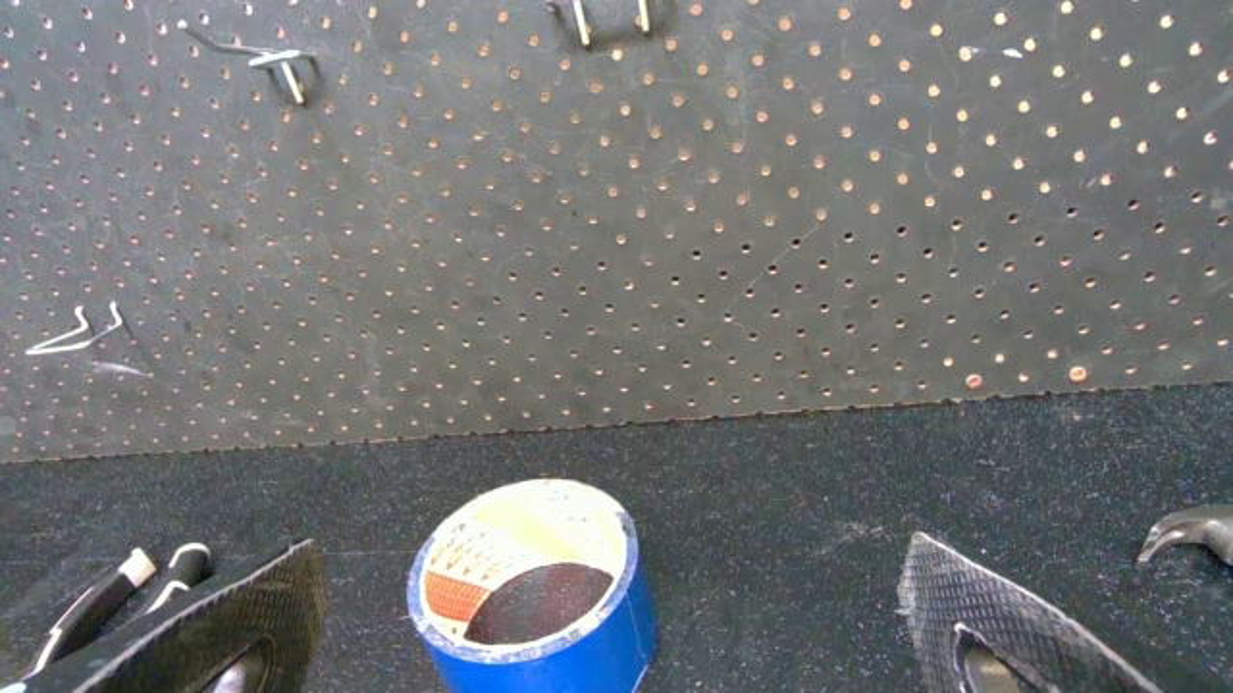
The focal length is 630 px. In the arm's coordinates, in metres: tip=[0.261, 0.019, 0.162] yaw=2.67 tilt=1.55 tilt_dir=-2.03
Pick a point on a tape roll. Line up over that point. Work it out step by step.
Tape roll: at (536, 590)
Spot straight below the gripper: below the image
Error right in the image ≈ -0.065 m
Error up in the image ≈ 0.124 m
Image right, in the arm's axes = (cos(yaw), sin(yaw)) = (cos(2.67), sin(2.67)) = (-0.891, 0.454)
Image up, in the arm's axes = (-sin(yaw), cos(yaw)) = (-0.454, -0.891)
Move = error right · image right + error up · image up = -0.065 · (-0.891, 0.454) + 0.124 · (-0.454, -0.891) = (0.002, -0.140) m
New position = tip + move = (0.261, 0.019) + (0.002, -0.140) = (0.263, -0.121) m
Distance to move = √(0.002² + (-0.140)²) = 0.140 m
Lined up before the move (within 0.02 m)? 0.140 ≥ 0.02, so no
